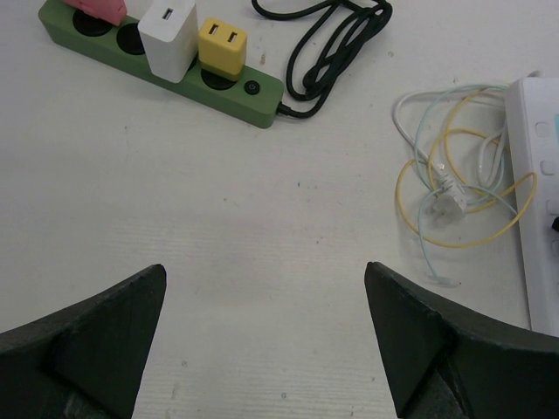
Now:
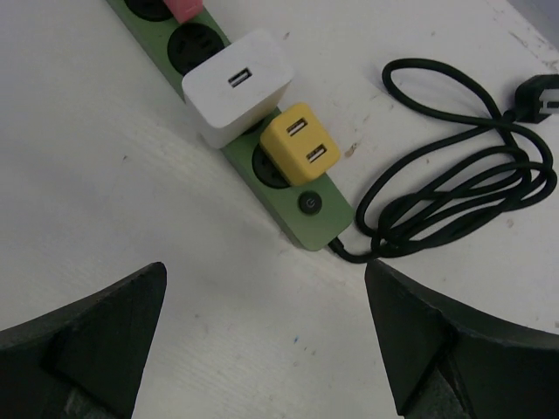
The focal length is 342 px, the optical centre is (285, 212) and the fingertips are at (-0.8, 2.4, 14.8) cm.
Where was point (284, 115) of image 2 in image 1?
[203, 27]
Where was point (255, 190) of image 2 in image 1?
[216, 103]
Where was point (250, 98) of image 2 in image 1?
[178, 20]
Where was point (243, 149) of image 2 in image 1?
[194, 77]
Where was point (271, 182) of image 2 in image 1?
[221, 87]
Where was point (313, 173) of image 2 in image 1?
[236, 48]
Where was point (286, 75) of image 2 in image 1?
[191, 0]
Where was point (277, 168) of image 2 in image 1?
[218, 74]
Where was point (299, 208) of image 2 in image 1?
[247, 93]
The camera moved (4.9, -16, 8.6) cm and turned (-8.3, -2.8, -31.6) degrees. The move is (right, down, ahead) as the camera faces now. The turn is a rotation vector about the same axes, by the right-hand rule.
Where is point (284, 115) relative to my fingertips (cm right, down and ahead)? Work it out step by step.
Match in image 1: (203, 27)
Lens distortion: small
Without the rotation = (203, 27) rotated by (8.3, 2.8, 31.6) degrees = (346, -53)
Parallax in y = -53 − 115 = -168 px
Pixels from centre = -53 − 212 = -265 px
Depth = (focal length × move down − pixels from centre × move ahead) ÷ parallax = (342 × (-16) − (-265) × 8.6) ÷ (-168) = (-5472 − (-2279)) ÷ (-168) = -3193 ÷ (-168) = 19.0 cm
Right of the camera = (x − centre x) × depth ÷ focal length = (284 − 285) × 19.0 ÷ 342 = -0.1 cm
Down from the camera = (y − centre y) × depth ÷ focal length = (115 − 212) × 19.0 ÷ 342 = -5.4 cm
From the fingertips = (right, down, depth) − fingertips = (-0.1, -5.4, 19.0) − (-0.8, 2.4, 14.8) = (0.7, -7.8, 4.2) cm
Would the fingertips close on that exact spot? no
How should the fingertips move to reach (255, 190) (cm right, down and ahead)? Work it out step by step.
Match in image 1: (216, 103)
Lens distortion: small
Without the rotation = (216, 103) rotated by (8.3, 2.8, 31.6) degrees = (314, 31)
Parallax in y = 31 − 190 = -159 px
Pixels from centre = 31 − 212 = -181 px
Depth = (focal length × move down − pixels from centre × move ahead) ÷ parallax = (342 × (-16) − (-181) × 8.6) ÷ (-159) = (-5472 − (-1556.6)) ÷ (-159) = -3915.4 ÷ (-159) = 24.6 cm
Right of the camera = (x − centre x) × depth ÷ focal length = (255 − 285) × 24.6 ÷ 342 = -2.2 cm
Down from the camera = (y − centre y) × depth ÷ focal length = (190 − 212) × 24.6 ÷ 342 = -1.6 cm
From the fingertips = (right, down, depth) − fingertips = (-2.2, -1.6, 24.6) − (-0.8, 2.4, 14.8) = (-1.4, -4.0, 9.8) cm
Would the fingertips close on that exact spot? no
